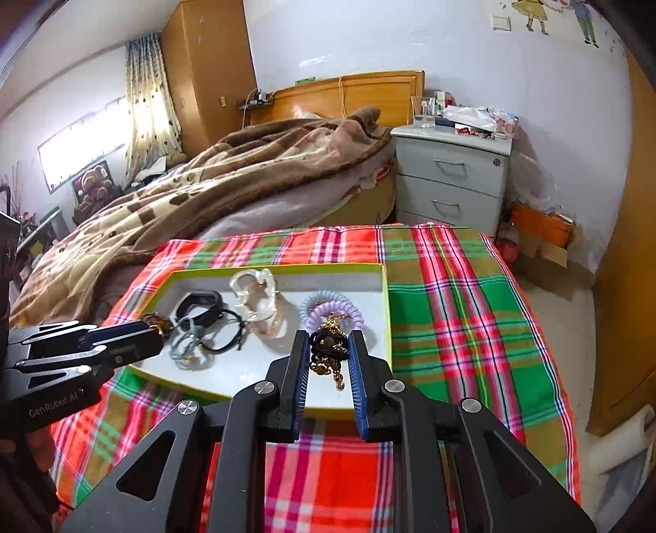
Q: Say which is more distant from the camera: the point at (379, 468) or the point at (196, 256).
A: The point at (196, 256)
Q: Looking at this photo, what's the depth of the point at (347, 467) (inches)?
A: Around 5.5 inches
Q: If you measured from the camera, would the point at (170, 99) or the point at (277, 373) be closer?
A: The point at (277, 373)
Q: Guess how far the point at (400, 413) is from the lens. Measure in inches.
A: Around 2.6 inches
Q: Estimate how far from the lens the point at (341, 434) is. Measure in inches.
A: Around 6.3 inches
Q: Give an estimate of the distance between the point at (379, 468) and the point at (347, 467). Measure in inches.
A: Around 0.9 inches
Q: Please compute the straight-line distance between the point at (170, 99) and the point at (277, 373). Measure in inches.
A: Around 109.1 inches
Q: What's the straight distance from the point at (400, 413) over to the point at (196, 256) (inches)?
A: Around 15.4 inches
